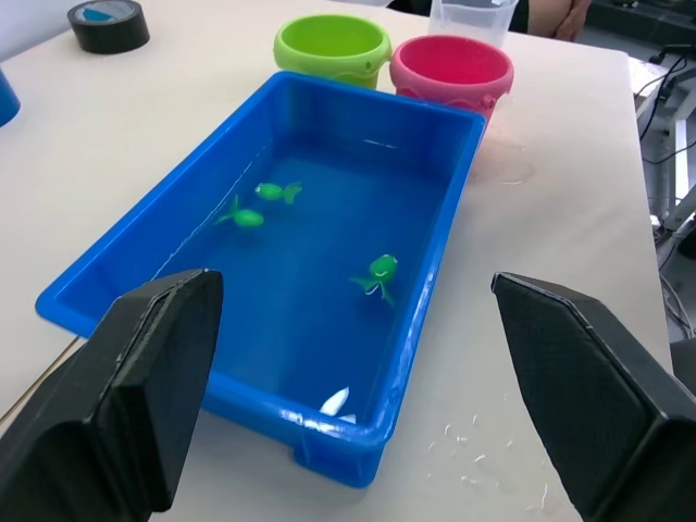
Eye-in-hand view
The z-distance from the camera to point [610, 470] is 61 mm.
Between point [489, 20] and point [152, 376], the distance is 540 mm.
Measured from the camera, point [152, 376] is 60 mm away.
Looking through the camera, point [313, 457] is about 217 mm away.
